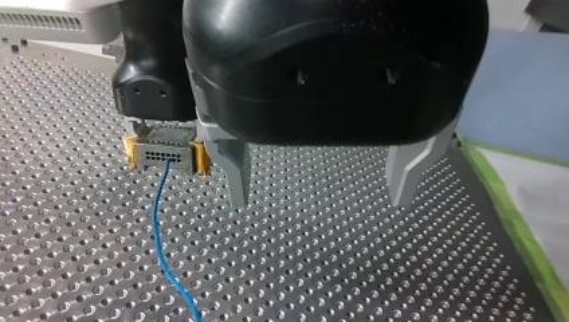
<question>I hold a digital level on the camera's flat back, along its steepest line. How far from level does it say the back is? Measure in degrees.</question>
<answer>57°.</answer>
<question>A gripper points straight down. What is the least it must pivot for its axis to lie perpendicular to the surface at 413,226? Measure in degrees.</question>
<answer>0°.</answer>
